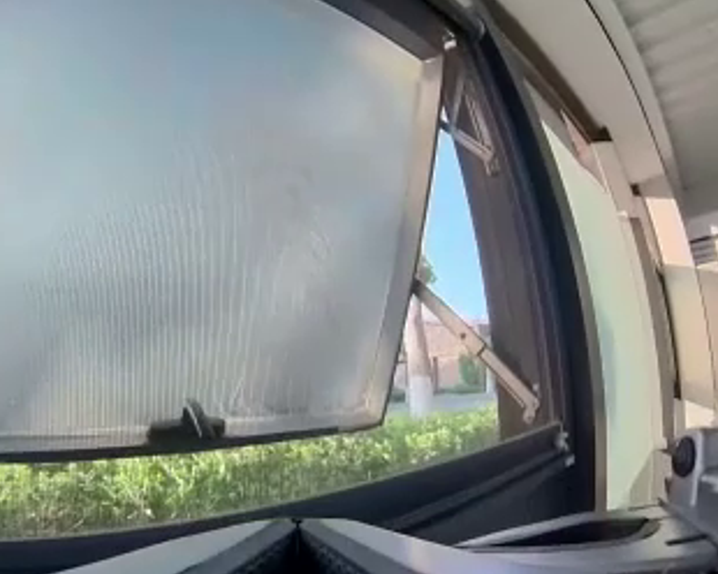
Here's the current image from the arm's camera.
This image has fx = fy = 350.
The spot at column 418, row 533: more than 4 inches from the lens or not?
yes
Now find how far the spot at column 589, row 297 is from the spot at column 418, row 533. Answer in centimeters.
45.5 centimeters
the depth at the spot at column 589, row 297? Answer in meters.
0.512 meters
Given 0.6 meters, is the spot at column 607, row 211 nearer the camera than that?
no
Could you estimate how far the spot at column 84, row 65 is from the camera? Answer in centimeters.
33.8 centimeters
